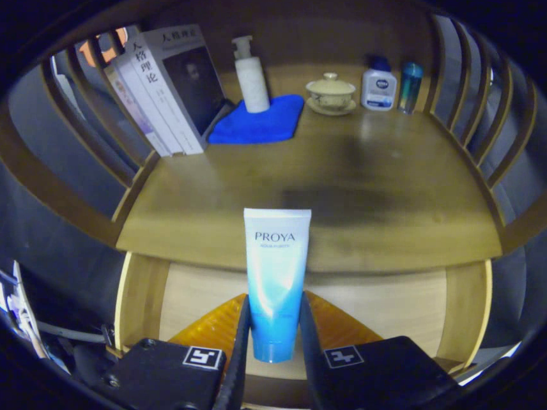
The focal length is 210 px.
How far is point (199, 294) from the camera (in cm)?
30.2
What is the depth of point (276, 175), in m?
0.249
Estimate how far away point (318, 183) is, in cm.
23.3
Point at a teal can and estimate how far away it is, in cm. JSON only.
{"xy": [410, 87], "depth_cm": 24.7}
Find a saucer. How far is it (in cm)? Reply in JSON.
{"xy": [328, 112], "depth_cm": 29.5}
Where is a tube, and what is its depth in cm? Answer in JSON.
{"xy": [277, 282], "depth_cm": 11.7}
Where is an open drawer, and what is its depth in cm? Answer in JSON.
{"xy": [386, 301], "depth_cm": 25.1}
